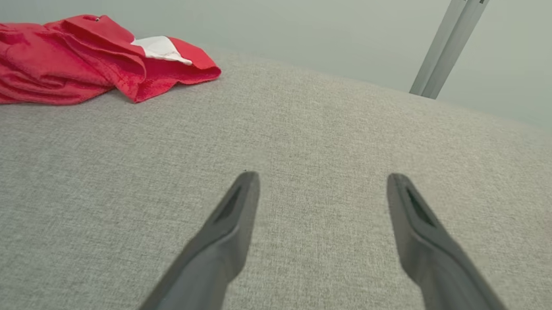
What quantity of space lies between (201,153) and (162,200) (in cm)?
4.9

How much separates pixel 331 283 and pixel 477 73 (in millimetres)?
710

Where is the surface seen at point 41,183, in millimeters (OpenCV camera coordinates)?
(-138, 17, 200)

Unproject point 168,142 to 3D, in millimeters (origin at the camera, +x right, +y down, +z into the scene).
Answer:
(-78, -9, 244)

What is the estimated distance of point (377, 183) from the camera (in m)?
0.245

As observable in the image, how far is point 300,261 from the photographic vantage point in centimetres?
18.4

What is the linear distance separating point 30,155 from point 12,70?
2.94 inches

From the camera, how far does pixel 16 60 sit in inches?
9.44

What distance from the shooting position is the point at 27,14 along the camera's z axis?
29.21 inches

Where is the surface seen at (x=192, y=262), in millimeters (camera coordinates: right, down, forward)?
(-19, 24, 73)

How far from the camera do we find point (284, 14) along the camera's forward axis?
0.667m

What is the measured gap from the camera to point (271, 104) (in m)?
0.310

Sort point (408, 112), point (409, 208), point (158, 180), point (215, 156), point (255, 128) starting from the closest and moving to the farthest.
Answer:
point (409, 208) → point (158, 180) → point (215, 156) → point (255, 128) → point (408, 112)

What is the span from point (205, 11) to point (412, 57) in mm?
449

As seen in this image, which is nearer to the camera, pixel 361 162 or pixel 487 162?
pixel 361 162

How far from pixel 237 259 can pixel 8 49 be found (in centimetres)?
26.0

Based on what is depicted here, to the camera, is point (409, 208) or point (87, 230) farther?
point (87, 230)

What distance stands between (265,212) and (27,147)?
161 millimetres

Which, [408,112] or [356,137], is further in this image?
[408,112]

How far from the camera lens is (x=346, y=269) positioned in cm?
18.4

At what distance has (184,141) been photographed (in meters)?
0.248

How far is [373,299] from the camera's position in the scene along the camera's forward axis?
6.78 inches

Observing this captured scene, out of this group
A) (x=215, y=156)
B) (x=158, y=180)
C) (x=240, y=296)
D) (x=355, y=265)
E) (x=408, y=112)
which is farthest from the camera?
(x=408, y=112)
